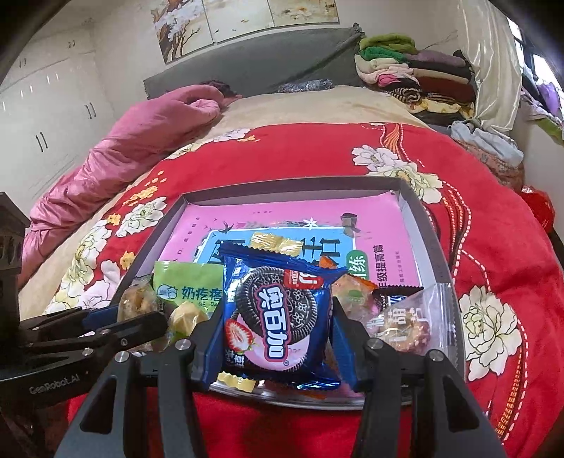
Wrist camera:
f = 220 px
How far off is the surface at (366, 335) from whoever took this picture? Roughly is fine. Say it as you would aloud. Eight centimetres.
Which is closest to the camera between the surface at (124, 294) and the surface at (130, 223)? The surface at (124, 294).
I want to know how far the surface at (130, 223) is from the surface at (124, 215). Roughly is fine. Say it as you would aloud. Eight centimetres.
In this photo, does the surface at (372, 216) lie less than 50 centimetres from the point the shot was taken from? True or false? True.
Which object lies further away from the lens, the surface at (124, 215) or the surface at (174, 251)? The surface at (124, 215).
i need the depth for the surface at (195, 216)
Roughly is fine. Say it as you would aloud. Twenty-eight centimetres.
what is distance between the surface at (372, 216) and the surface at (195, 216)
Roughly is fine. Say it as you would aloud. Twenty-three centimetres.
